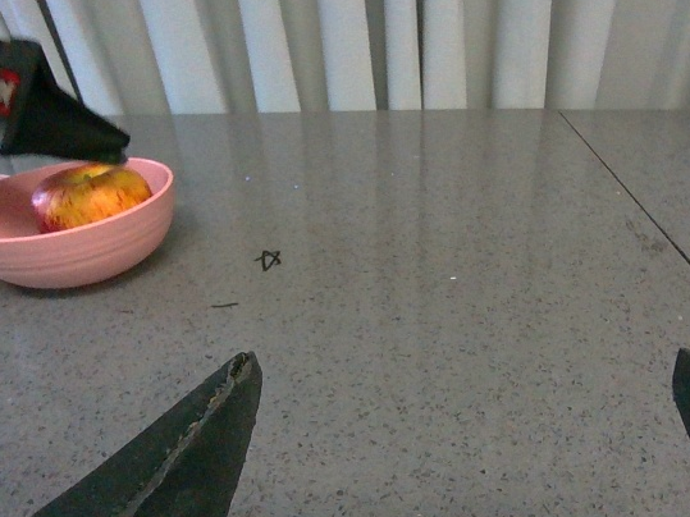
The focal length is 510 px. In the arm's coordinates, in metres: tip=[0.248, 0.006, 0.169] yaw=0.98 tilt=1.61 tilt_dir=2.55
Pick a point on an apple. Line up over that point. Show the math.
Apple: at (88, 193)
Going straight down, the gripper lands: below the picture
Gap right in the picture ≈ -0.221 m
Gap up in the picture ≈ 0.231 m
Picture right, in the arm's axes = (cos(yaw), sin(yaw)) = (cos(0.98), sin(0.98)) = (0.557, 0.830)
Picture up, in the arm's axes = (-sin(yaw), cos(yaw)) = (-0.830, 0.557)
Move = gap right * picture right + gap up * picture up = -0.221 * (0.557, 0.830) + 0.231 * (-0.830, 0.557) = (-0.315, -0.055) m
Goal = tip + move = (0.248, 0.006) + (-0.315, -0.055) = (-0.067, -0.049) m
Length of the move = sqrt((-0.315)^2 + (-0.055)^2) = 0.320 m
Already lined up (within 0.02 m)? 0.320 >= 0.02, so no
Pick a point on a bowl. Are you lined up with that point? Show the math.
Bowl: at (78, 242)
Going straight down, the gripper lands: below the picture
Gap right in the picture ≈ -0.207 m
Gap up in the picture ≈ 0.186 m
Picture right, in the arm's axes = (cos(yaw), sin(yaw)) = (cos(0.98), sin(0.98)) = (0.557, 0.830)
Picture up, in the arm's axes = (-sin(yaw), cos(yaw)) = (-0.830, 0.557)
Move = gap right * picture right + gap up * picture up = -0.207 * (0.557, 0.830) + 0.186 * (-0.830, 0.557) = (-0.270, -0.068) m
Goal = tip + move = (0.248, 0.006) + (-0.270, -0.068) = (-0.022, -0.062) m
Length of the move = sqrt((-0.270)^2 + (-0.068)^2) = 0.278 m
Lined up (within 0.02 m)? 0.278 >= 0.02, so no
